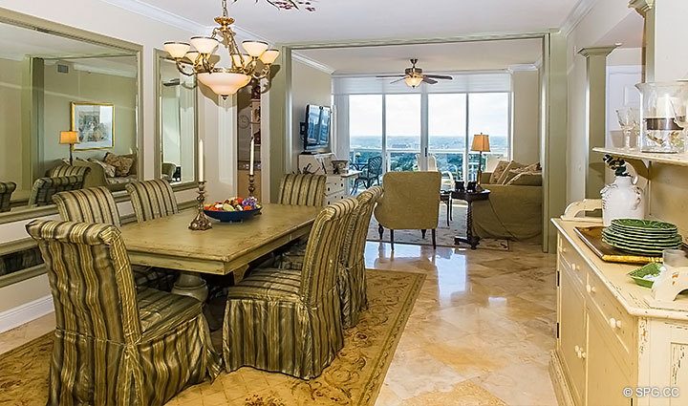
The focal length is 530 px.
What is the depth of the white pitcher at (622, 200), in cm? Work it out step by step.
Edge pixels: (622, 175), (622, 219)
Real span: about 20.9 cm
Span in the image = 219 - 175 = 44 px
Distance = focal length * real span / span in the image = 530 * 20.9 / 44 = 251.8 cm
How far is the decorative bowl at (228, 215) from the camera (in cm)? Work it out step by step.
Edge pixels: (204, 213), (259, 213)
Real span: about 36.7 cm
Span in the image = 259 - 204 = 55 px
Distance = focal length * real span / span in the image = 530 * 36.7 / 55 = 353.7 cm
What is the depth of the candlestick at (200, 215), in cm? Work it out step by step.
Edge pixels: (200, 180), (199, 231)
Real span: about 31.7 cm
Span in the image = sqrt((200 - 199)^2 + (231 - 180)^2) = 51 px
Distance = focal length * real span / span in the image = 530 * 31.7 / 51 = 329.4 cm
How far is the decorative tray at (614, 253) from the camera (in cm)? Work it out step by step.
Edge pixels: (574, 228), (644, 264)
Real span: about 30.3 cm
Span in the image = sqrt((644 - 574)^2 + (264 - 228)^2) = 79 px
Distance = focal length * real span / span in the image = 530 * 30.3 / 79 = 203.3 cm
